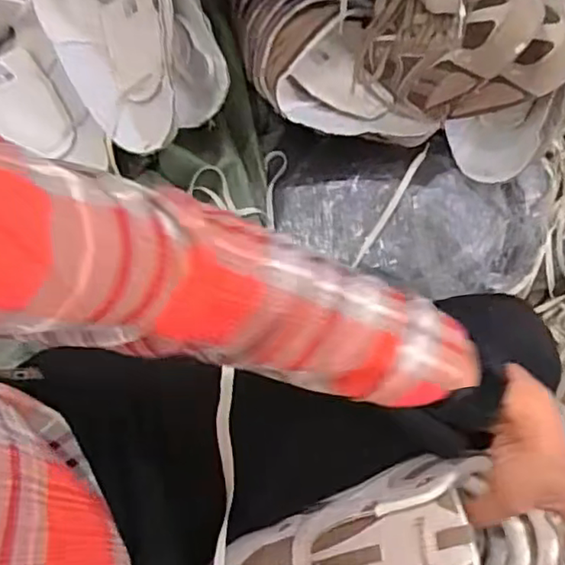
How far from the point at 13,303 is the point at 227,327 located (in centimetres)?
10.2

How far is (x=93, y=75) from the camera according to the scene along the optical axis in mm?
713

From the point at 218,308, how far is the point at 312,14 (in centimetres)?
57.9

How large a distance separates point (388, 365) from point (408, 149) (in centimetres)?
48.0

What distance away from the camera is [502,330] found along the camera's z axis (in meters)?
0.451

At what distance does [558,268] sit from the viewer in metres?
0.784

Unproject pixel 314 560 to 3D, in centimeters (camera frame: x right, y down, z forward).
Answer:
(2.3, 19.2, 40.3)

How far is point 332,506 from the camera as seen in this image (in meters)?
0.419

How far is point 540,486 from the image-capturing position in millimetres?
350

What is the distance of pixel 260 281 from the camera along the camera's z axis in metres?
0.301

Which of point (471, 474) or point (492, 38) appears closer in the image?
point (471, 474)

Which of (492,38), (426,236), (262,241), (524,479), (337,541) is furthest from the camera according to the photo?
(426,236)

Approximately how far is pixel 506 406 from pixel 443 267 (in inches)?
16.14

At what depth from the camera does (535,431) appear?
0.340 meters

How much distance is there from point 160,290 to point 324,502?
238 mm

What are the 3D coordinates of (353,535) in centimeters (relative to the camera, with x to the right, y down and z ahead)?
(4.9, 17.0, 39.0)

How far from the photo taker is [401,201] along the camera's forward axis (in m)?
0.709

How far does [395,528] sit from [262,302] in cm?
18.6

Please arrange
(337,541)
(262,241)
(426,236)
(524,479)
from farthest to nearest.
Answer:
(426,236) > (337,541) > (524,479) > (262,241)

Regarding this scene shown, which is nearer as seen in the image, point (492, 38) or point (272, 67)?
point (492, 38)

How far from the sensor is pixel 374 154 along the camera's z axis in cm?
76.3

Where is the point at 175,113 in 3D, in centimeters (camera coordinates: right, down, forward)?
(-11.3, -18.6, 70.1)

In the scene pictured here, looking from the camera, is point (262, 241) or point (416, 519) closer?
point (262, 241)
